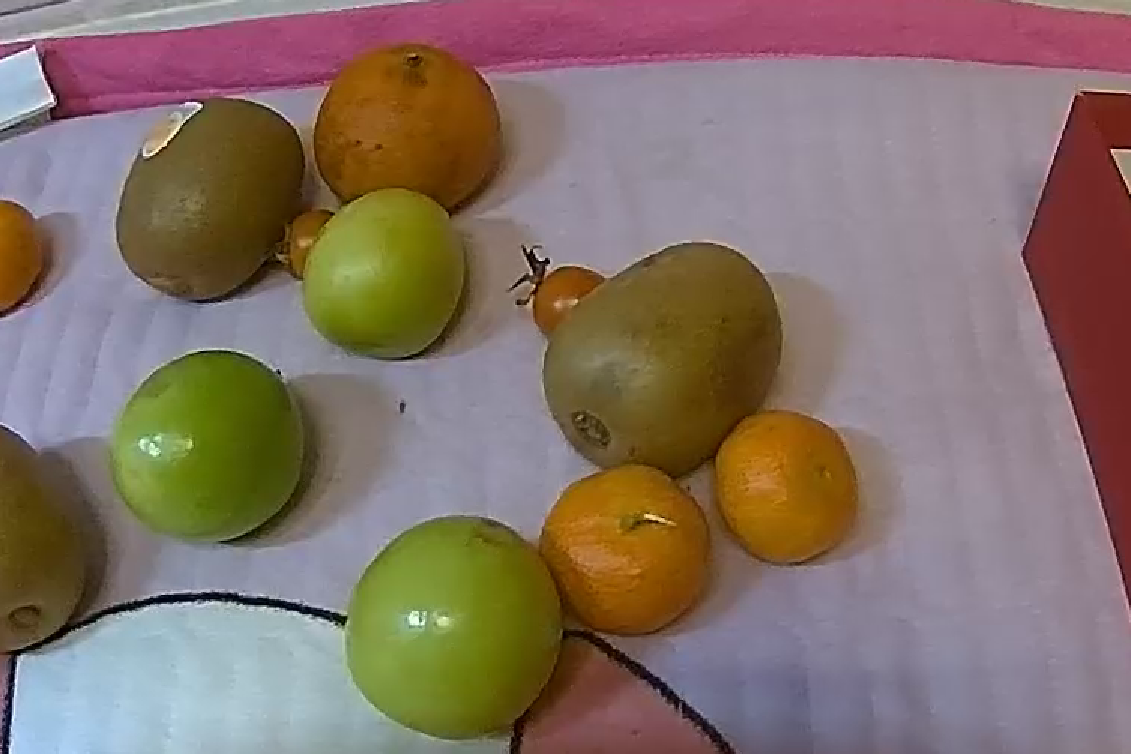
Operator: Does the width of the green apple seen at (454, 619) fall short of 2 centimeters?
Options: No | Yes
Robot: No
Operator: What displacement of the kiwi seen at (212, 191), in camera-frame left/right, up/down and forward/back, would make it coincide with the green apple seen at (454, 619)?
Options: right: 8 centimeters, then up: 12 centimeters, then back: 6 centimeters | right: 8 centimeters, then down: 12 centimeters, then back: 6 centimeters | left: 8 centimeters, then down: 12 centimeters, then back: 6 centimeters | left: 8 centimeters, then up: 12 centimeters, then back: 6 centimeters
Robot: right: 8 centimeters, then down: 12 centimeters, then back: 6 centimeters
